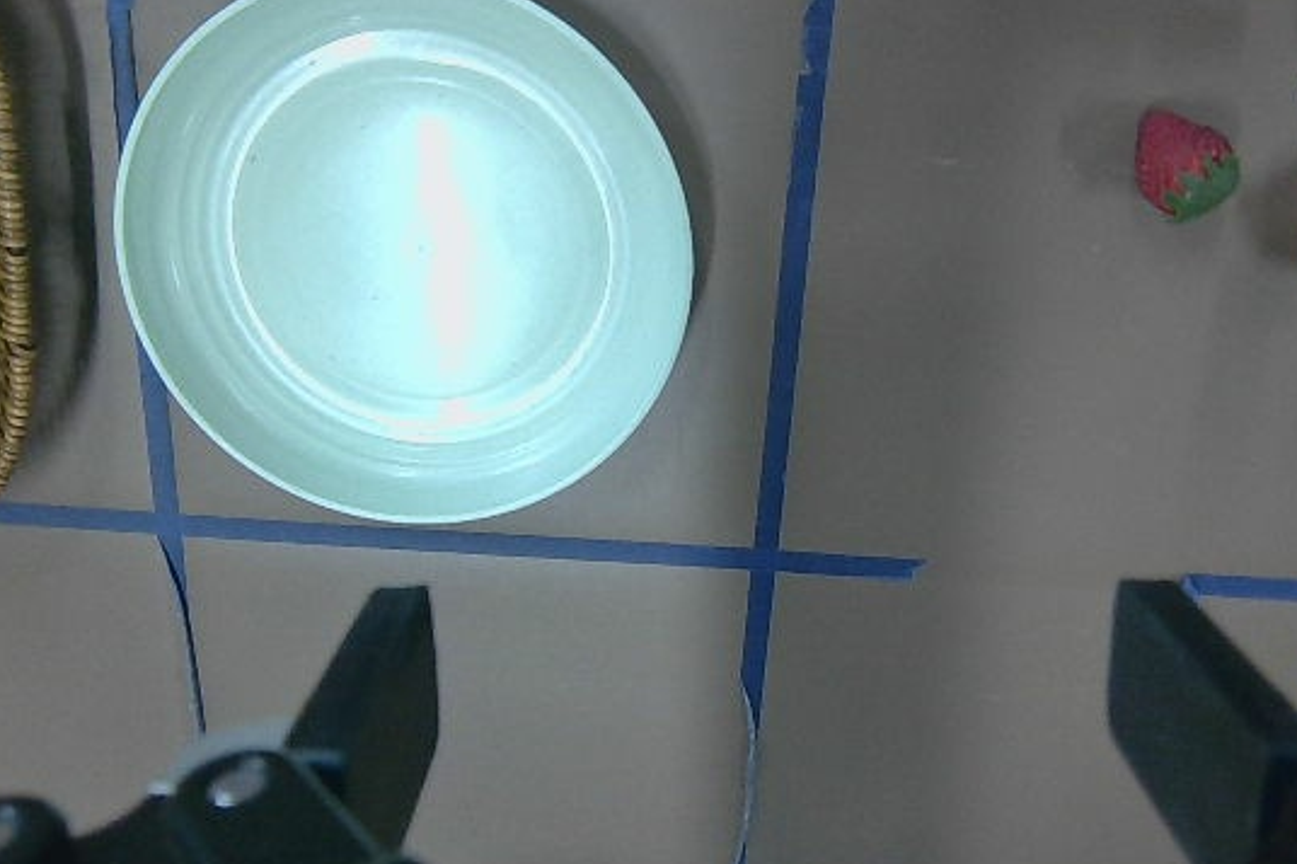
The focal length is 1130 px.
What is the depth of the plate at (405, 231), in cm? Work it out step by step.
Actual size ≈ 19.7 cm
Edges: (117, 243), (690, 243)
Size in pixels = 690 - 117 = 573 px
Distance from the camera = focal length · actual size / size in pixels = 1130 · 19.7 / 573 = 38.8 cm
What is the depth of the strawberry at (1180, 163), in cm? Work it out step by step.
Actual size ≈ 3.8 cm
Edges: (1140, 123), (1219, 202)
Size in pixels = √((1219 - 1140)² + (202 - 123)²) = 112 px
Distance from the camera = focal length · actual size / size in pixels = 1130 · 3.8 / 112 = 38.3 cm
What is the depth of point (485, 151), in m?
0.395
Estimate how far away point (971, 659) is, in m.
0.468
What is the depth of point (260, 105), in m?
0.387
